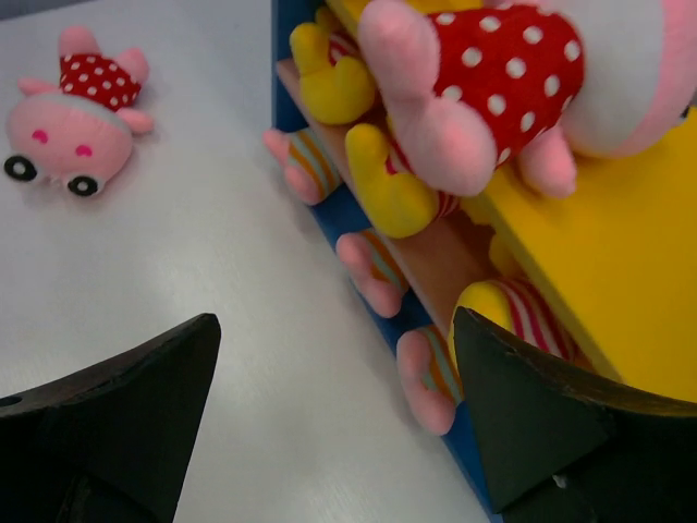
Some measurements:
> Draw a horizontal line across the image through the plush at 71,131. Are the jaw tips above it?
No.
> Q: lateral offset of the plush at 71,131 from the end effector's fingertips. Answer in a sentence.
The horizontal offset in the image from the tool tip to the plush at 71,131 is 28.7 cm to the left.
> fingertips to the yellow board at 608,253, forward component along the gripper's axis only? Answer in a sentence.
The forward distance from the fingertips along the tool axis to the yellow board at 608,253 is 7.7 cm.
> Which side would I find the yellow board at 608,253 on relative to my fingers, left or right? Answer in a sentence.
In this image, the yellow board at 608,253 sits on the gripper's right.
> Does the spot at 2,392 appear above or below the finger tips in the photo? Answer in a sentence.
In the photo, the spot at 2,392 is below the finger tips.
